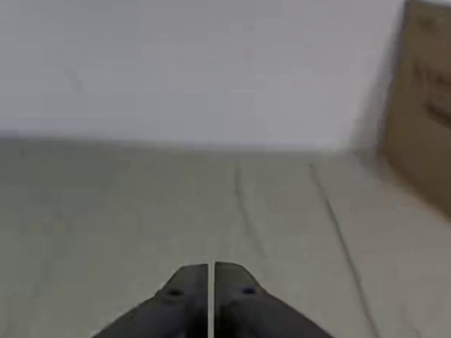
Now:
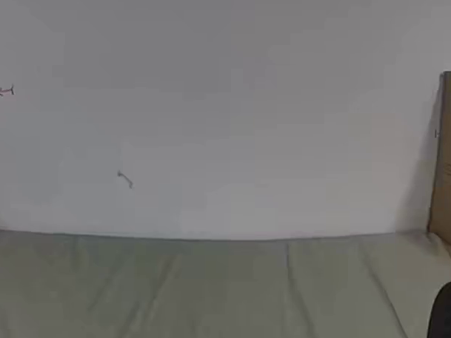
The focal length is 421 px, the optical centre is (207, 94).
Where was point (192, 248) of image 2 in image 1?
[139, 155]
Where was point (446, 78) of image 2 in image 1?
[409, 1]
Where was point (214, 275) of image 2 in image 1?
[160, 182]
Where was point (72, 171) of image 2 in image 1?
[20, 72]
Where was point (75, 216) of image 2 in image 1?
[23, 119]
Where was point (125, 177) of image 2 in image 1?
[74, 79]
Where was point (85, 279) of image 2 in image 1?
[30, 183]
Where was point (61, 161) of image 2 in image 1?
[10, 62]
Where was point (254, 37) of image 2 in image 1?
out of view
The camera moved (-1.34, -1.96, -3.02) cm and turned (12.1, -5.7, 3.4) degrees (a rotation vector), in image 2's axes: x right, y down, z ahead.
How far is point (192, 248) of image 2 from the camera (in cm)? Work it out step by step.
Same point in image 1: (139, 155)
Lens distortion: too large to triangulate
Estimated depth ≈ 103.7 cm
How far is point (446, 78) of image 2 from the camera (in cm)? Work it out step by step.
Same point in image 1: (409, 1)
Lens distortion: too large to triangulate
Estimated depth ≈ 115.7 cm
